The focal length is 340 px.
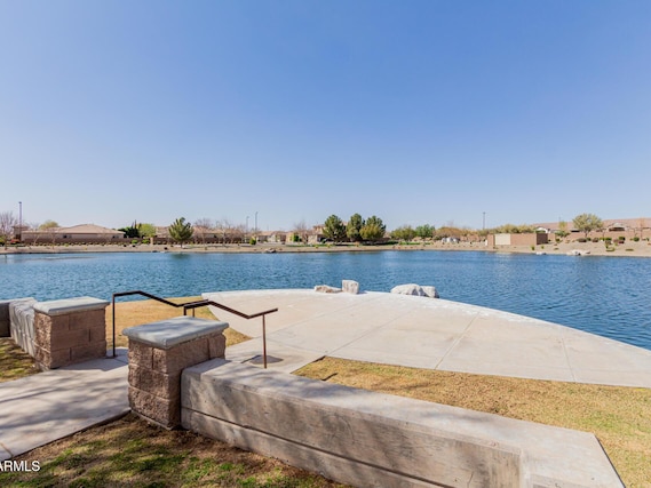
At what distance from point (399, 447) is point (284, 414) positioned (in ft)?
2.91

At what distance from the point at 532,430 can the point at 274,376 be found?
6.26 feet

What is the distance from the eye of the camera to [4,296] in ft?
59.7

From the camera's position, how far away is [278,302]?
10.7 metres

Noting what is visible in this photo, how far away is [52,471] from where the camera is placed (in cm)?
255

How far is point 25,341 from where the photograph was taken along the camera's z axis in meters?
5.52

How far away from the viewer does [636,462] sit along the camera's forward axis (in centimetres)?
280

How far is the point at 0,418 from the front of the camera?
10.8 feet

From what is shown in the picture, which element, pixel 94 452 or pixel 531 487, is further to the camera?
pixel 94 452

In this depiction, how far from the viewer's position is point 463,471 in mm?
2005

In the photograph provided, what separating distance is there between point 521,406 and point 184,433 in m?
3.56

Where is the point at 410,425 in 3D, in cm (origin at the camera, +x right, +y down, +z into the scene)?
(53, 115, 216)

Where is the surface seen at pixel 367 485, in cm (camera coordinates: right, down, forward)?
(29, 163, 231)

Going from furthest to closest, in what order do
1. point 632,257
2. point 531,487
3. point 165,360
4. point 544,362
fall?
point 632,257, point 544,362, point 165,360, point 531,487

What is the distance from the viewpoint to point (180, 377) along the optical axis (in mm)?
3160

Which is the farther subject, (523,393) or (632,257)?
(632,257)

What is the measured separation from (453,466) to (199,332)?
2.35m

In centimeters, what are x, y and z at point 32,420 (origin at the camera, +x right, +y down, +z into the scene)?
(-280, 169, 329)

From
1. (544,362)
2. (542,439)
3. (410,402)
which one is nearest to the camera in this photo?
(542,439)

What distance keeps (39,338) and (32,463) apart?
8.89 ft

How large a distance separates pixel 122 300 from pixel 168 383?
58.5 ft

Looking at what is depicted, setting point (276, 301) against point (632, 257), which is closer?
point (276, 301)

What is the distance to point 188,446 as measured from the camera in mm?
2923
